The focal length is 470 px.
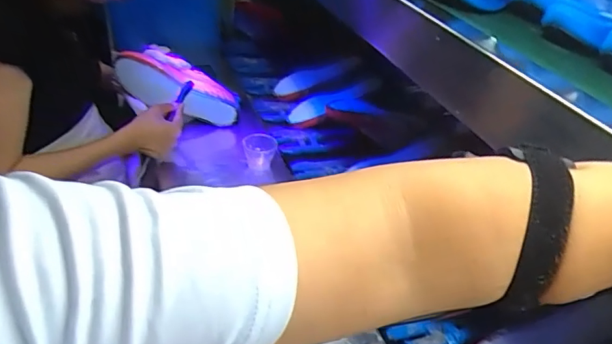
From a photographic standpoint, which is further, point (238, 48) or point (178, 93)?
point (238, 48)

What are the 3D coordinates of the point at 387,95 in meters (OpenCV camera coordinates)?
(0.189, -0.177, 1.093)

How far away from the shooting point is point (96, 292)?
0.563 ft

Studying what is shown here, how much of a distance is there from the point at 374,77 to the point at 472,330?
673 mm

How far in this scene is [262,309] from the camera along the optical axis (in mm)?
197

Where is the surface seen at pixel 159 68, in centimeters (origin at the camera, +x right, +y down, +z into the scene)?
(-27.8, -19.5, 90.7)

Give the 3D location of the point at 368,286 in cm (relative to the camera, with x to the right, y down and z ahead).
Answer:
(3.0, 5.5, 22.5)

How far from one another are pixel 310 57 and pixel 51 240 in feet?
3.952

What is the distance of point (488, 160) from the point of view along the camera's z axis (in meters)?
0.253

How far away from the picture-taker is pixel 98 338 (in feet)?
0.569

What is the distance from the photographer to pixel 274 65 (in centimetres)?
140.0

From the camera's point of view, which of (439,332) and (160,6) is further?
(160,6)

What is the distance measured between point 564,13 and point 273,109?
29.43 inches

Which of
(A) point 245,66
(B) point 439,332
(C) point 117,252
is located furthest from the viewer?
(A) point 245,66

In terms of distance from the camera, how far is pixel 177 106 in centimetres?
89.2

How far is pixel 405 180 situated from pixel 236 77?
1.111 m

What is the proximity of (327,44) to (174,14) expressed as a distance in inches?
20.72

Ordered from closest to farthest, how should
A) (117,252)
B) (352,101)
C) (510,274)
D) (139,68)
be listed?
1. (117,252)
2. (510,274)
3. (139,68)
4. (352,101)

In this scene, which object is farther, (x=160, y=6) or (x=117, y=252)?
(x=160, y=6)

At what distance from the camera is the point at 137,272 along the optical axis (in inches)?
7.03

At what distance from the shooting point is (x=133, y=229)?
0.182 metres

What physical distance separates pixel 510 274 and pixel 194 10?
138.0 cm

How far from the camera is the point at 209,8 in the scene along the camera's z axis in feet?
4.608
